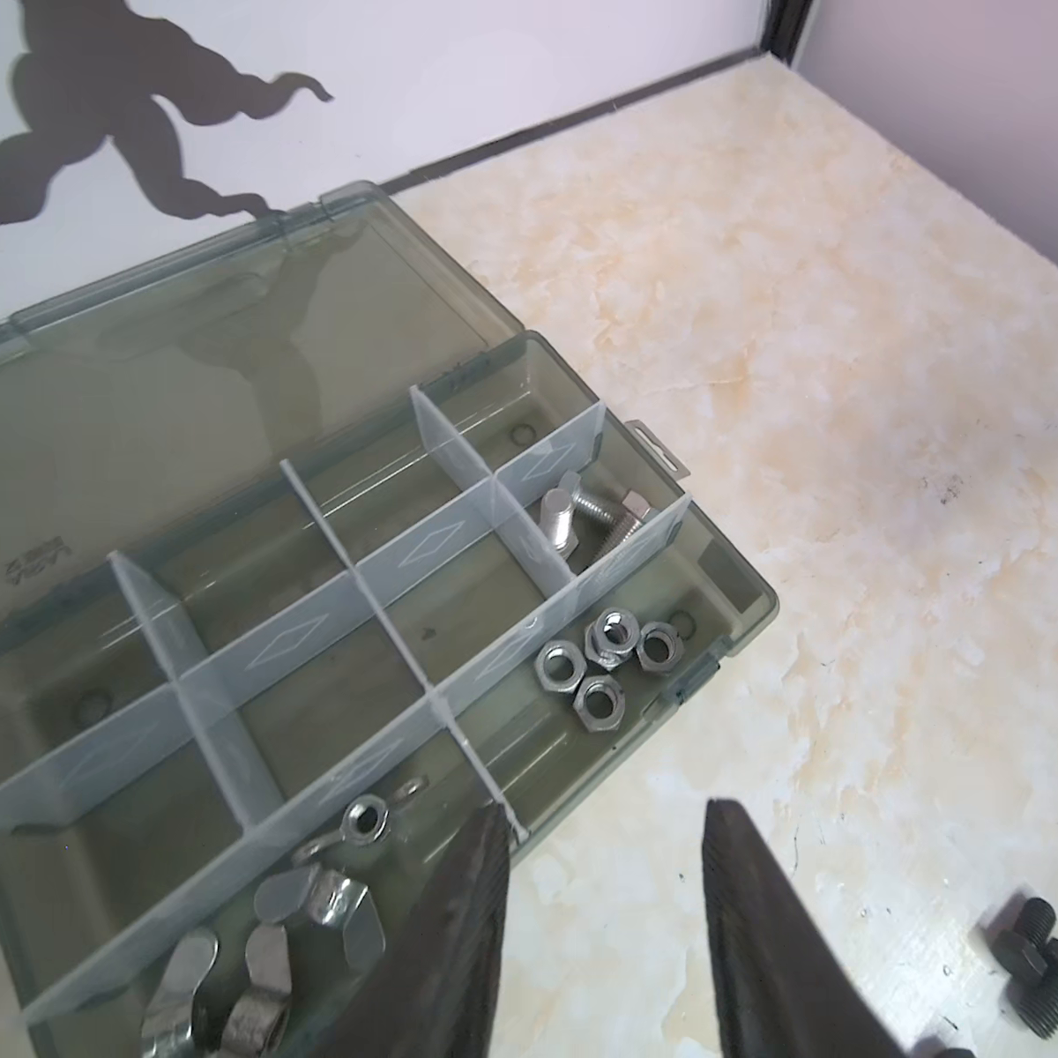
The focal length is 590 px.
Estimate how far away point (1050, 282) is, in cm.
48.6
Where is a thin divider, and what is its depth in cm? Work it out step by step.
Pixel: (222, 736)
Endpoints: (131, 560), (264, 819)
Apparent size = sqrt((264 - 131)^2 + (819 - 560)^2) = 291 px
Real size ≈ 11.9 cm
Depth = focal length * real size / apparent size = 590 * 11.9 / 291 = 24.1 cm
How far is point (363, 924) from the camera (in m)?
0.230
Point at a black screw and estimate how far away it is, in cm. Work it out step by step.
Pixel: (1016, 945)
Endpoints: (1008, 971), (1056, 915)
Apparent size = sqrt((1056 - 1008)^2 + (971 - 915)^2) = 74 px
Real size ≈ 3.2 cm
Depth = focal length * real size / apparent size = 590 * 3.2 / 74 = 25.5 cm
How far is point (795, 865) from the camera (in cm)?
27.1
